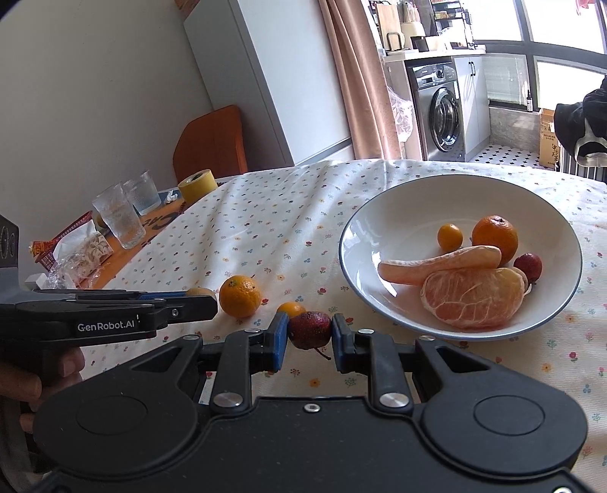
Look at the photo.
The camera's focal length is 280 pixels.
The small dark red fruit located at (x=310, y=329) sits 4.9 inches from the camera.
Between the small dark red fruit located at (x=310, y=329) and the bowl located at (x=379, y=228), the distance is 6.5 inches.
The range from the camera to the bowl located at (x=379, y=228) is 10.4 inches.
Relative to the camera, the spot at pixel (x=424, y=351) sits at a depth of 3.1 inches.
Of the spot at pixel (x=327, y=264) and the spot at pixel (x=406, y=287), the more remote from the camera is the spot at pixel (x=327, y=264).
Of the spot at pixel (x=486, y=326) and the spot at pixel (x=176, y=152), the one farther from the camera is the spot at pixel (x=176, y=152).
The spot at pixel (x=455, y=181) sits 10.5 inches from the camera.
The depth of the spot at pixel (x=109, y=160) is 39.4 inches.
